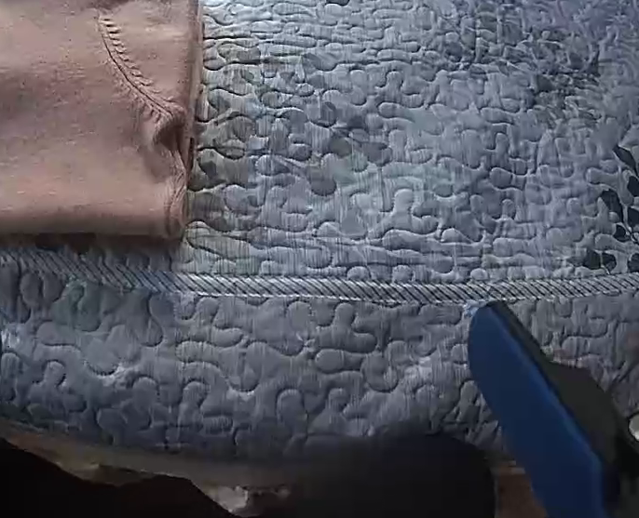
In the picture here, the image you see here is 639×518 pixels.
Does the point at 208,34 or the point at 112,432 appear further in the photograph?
the point at 208,34

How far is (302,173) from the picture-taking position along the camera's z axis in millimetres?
459

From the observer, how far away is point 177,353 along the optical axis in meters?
0.40

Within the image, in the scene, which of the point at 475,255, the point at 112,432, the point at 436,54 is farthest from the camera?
the point at 436,54

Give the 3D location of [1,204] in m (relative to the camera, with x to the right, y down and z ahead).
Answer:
(-0.230, -0.033, 0.370)

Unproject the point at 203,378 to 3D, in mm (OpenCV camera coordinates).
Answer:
(-79, 86, 394)

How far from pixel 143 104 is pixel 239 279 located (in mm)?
153

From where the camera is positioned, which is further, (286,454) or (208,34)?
(208,34)

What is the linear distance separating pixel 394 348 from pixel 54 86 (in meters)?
0.33

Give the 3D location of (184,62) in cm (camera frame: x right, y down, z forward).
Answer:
(-10.9, -15.9, 43.7)

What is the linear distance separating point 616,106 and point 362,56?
11.30 inches

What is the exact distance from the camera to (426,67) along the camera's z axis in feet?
1.72

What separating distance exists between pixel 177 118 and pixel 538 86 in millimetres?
364

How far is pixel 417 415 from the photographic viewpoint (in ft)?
1.34

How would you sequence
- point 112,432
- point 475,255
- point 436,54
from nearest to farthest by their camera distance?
point 112,432 < point 475,255 < point 436,54

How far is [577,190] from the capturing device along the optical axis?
0.49 meters

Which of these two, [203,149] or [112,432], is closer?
[112,432]

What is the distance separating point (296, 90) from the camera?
19.23 inches

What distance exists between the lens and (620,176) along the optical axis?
50.2cm

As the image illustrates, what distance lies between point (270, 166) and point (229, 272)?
0.10 metres

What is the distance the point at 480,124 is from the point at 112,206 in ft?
1.08

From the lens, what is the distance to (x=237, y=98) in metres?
0.48

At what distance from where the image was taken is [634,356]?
1.429 ft
